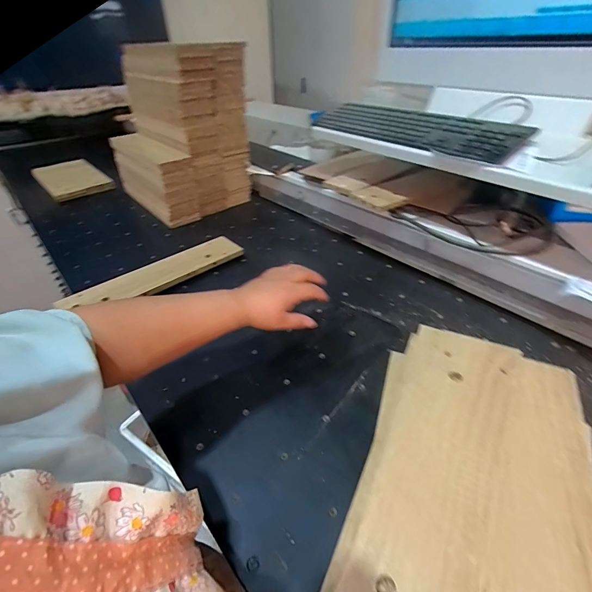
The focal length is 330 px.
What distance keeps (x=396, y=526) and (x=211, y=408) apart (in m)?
0.283

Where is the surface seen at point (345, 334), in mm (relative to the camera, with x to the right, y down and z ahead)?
(87, 68, 583)

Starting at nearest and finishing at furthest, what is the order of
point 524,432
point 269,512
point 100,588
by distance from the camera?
point 100,588
point 524,432
point 269,512

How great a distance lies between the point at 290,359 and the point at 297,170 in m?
0.623

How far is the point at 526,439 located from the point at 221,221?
844 millimetres

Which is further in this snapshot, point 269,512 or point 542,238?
point 542,238

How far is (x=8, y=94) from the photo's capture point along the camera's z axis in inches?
52.72

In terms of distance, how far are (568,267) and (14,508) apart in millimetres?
699

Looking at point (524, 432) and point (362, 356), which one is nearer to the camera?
point (524, 432)

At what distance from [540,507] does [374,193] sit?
1.894ft

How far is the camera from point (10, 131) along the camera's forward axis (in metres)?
1.627

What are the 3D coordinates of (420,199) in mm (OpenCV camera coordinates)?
(258, -200, 679)

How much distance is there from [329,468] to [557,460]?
23.2cm

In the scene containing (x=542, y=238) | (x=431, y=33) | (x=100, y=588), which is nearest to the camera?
(x=100, y=588)

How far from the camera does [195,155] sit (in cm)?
92.3

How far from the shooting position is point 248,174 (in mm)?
1019

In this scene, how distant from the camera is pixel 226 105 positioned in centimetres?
91.3

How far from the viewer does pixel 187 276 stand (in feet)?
2.373

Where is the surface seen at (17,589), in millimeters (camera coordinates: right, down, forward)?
(-128, 134, 151)

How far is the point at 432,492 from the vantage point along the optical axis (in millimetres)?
291

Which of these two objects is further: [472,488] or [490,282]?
[490,282]

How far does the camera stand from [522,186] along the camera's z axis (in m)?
0.474

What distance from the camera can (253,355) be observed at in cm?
54.9
